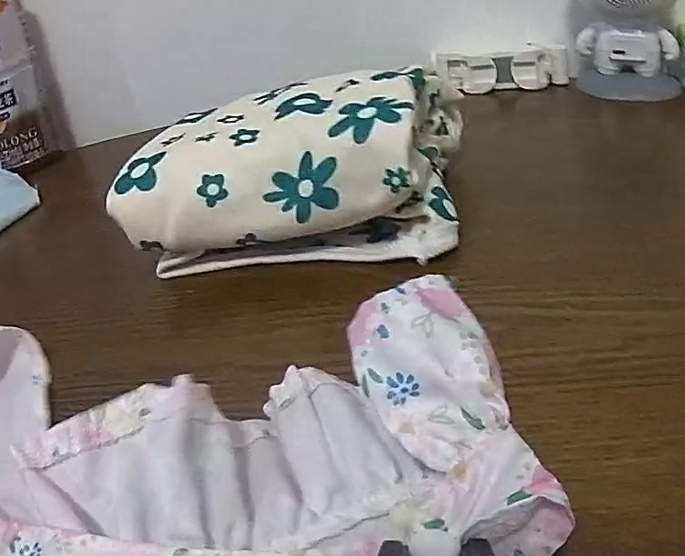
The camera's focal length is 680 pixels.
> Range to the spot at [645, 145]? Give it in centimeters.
Somewhere near 38 centimeters.
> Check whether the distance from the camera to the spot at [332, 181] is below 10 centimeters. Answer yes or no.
no
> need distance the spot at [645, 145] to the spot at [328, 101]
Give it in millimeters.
Roughly 195 millimeters in a straight line.
